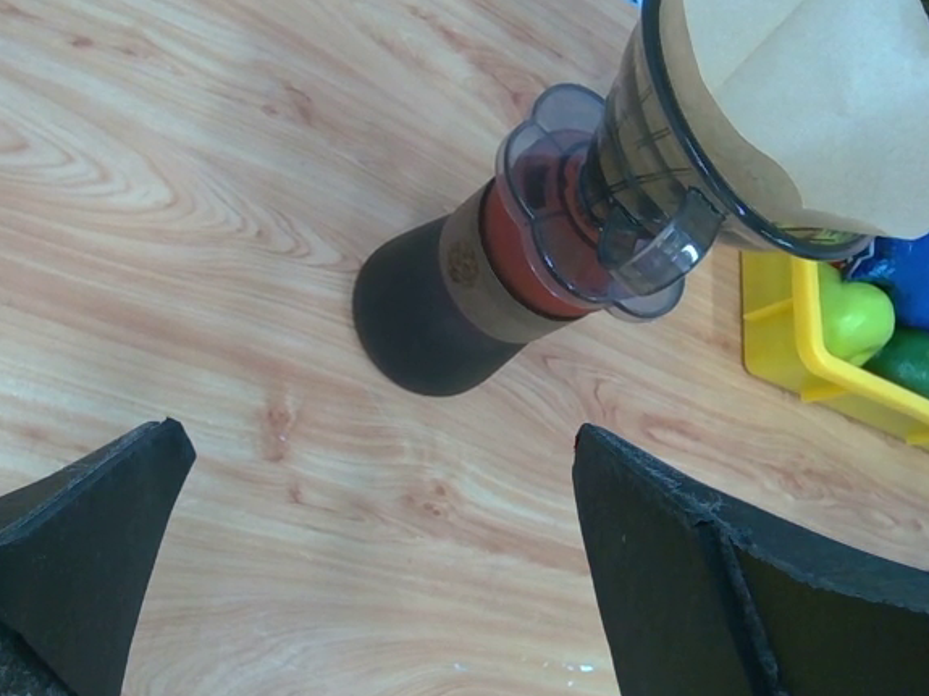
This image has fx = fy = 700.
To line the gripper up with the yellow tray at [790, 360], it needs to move 27.5 cm to the right.
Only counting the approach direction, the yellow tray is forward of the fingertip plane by 20.7 cm.
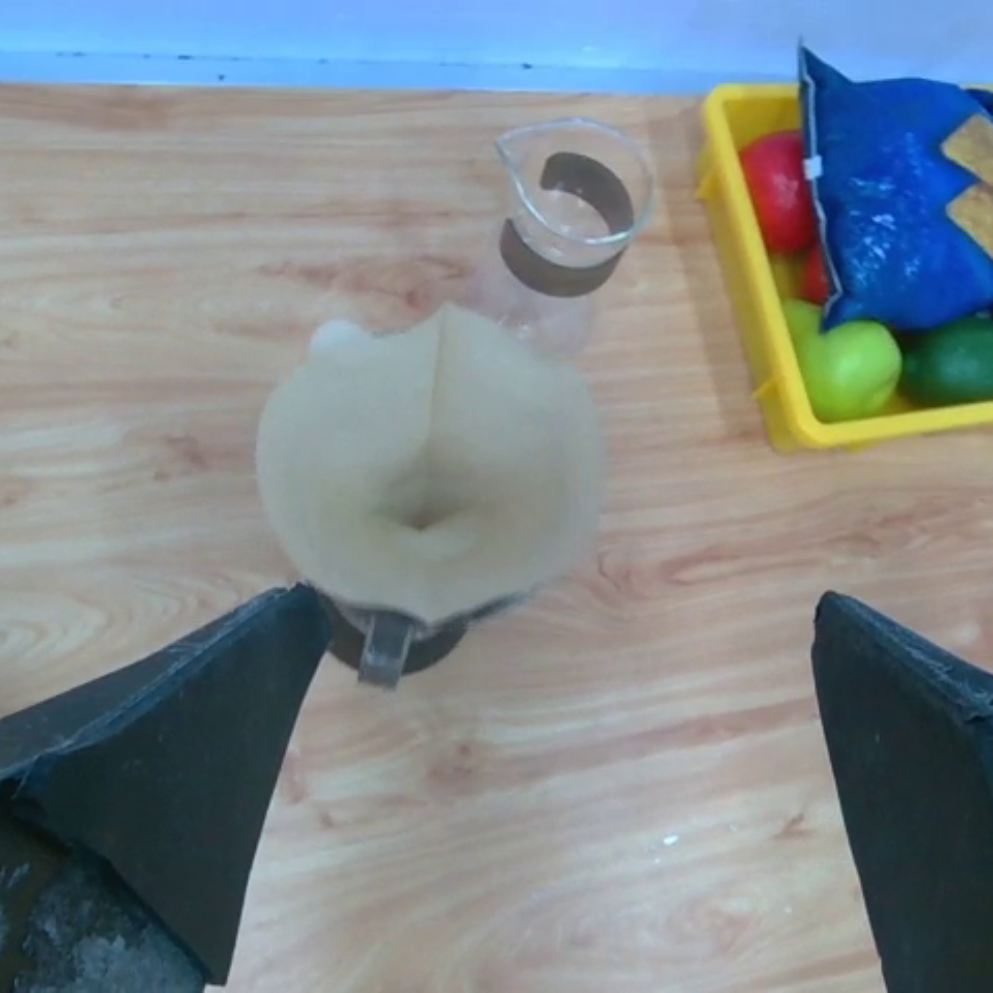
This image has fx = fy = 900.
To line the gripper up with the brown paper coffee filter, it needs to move 4.2 cm to the left.
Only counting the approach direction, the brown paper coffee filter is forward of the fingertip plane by 11.7 cm.
